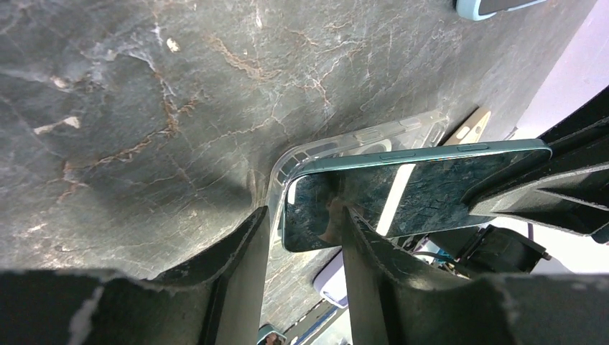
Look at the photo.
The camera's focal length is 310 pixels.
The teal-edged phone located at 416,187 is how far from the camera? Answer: about 0.164 m
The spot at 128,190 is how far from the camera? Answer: about 0.098 m
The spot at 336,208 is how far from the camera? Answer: about 0.159 m
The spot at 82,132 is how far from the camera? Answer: about 0.079 m
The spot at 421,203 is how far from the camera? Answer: about 0.175 m
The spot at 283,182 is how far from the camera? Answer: about 0.141 m
